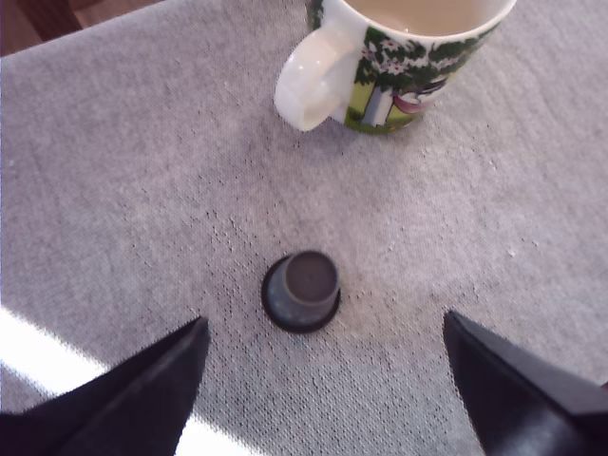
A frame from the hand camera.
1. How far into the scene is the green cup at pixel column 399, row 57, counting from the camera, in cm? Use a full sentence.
The green cup at pixel column 399, row 57 has a depth from the camera of 16cm.
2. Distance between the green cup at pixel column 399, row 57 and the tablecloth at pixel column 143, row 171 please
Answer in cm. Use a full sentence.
The segment joining the green cup at pixel column 399, row 57 and the tablecloth at pixel column 143, row 171 has a length of 13cm.
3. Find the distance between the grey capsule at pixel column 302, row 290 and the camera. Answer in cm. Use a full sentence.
Seen from the camera, the grey capsule at pixel column 302, row 290 lies at a depth of 16cm.
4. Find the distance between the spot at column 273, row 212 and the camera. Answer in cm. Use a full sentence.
The distance from the camera to the spot at column 273, row 212 is 21cm.
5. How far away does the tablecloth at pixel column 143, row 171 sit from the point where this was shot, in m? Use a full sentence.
The camera sees the tablecloth at pixel column 143, row 171 at a depth of 0.21m.
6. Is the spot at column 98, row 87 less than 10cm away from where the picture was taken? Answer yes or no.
No.
